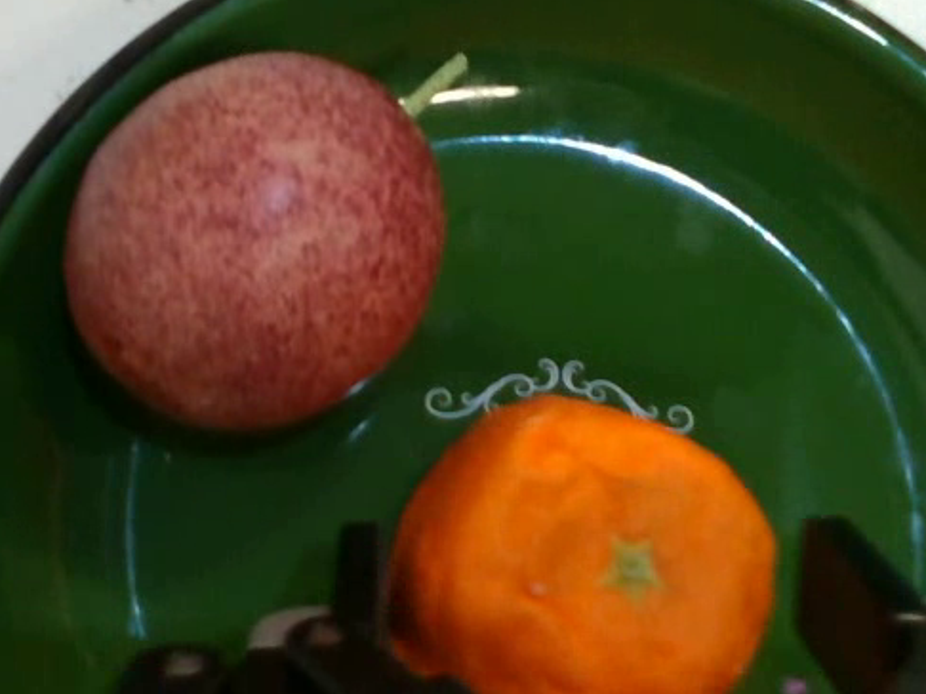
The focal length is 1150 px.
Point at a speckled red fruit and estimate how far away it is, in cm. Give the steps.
Position in the image: (258, 233)
Opposite edges: (95, 358), (414, 122)
Apparent size = √((414 − 95)² + (358 − 122)²) = 397 px
Real size ≈ 6.6 cm
Depth = focal length × real size / apparent size = 1150 × 6.6 / 397 = 19.1 cm
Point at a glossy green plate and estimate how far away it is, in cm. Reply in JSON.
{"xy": [684, 197], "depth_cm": 24.1}
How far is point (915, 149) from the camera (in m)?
0.227
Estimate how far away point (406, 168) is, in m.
0.188
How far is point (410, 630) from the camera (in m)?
0.184
